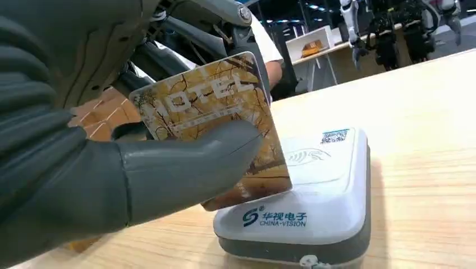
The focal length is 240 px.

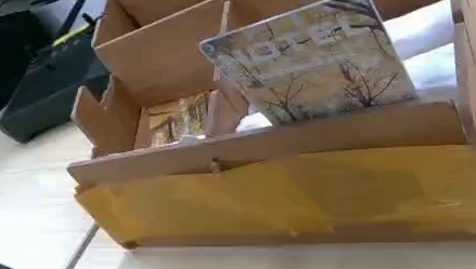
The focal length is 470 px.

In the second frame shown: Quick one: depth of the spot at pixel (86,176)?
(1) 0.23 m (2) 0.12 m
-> 1
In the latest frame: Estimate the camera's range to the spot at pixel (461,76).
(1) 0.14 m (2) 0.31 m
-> 1
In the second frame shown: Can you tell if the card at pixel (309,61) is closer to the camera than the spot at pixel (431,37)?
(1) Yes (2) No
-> 1
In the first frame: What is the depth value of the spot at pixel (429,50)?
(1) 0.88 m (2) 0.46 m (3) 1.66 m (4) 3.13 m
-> 3
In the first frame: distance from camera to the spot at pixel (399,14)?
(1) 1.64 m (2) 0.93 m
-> 1
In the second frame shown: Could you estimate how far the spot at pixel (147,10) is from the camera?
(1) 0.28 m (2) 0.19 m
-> 1
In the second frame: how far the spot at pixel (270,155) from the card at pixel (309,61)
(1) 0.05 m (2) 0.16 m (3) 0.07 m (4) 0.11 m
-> 1
